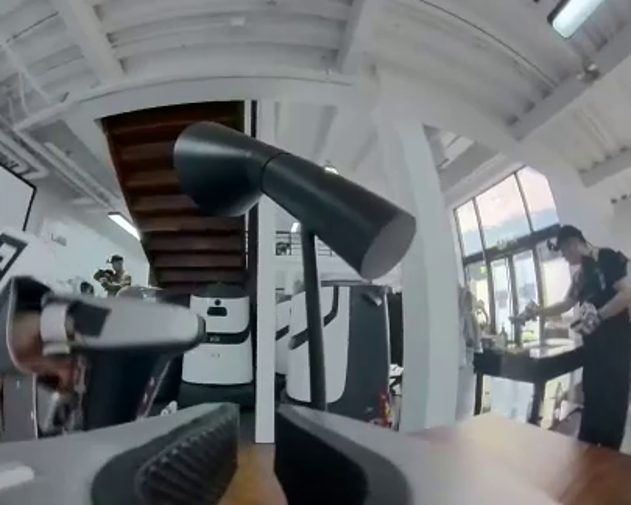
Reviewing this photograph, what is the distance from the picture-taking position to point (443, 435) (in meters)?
0.556

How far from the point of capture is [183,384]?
150.0 centimetres

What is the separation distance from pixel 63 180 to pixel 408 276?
148.33 inches

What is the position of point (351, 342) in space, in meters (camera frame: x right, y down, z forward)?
(0.249, 0.575, 1.484)

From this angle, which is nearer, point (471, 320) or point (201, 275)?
point (201, 275)

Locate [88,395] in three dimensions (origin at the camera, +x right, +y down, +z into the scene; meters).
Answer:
(-0.162, 0.101, 0.099)

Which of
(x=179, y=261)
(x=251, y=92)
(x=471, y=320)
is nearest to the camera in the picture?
(x=251, y=92)

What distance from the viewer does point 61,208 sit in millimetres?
1998

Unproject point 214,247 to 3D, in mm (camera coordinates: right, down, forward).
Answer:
(-1147, -85, 2523)

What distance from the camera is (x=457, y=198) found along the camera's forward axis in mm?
7661

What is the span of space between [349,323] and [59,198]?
3751 millimetres

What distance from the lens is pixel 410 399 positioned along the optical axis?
1.166m

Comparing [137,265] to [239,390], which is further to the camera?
[137,265]

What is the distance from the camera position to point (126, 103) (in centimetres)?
131.3

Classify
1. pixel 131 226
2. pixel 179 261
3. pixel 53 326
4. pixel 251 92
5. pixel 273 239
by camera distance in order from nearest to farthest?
pixel 53 326, pixel 273 239, pixel 251 92, pixel 179 261, pixel 131 226

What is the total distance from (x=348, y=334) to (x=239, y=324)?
924mm

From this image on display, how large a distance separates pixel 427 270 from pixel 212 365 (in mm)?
1642

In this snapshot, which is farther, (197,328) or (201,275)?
(201,275)

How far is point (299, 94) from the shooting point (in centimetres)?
162.9

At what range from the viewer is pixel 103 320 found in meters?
0.101

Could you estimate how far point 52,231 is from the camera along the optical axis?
6.098 feet

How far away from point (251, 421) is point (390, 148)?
2174 mm

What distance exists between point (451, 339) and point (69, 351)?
1.444 meters
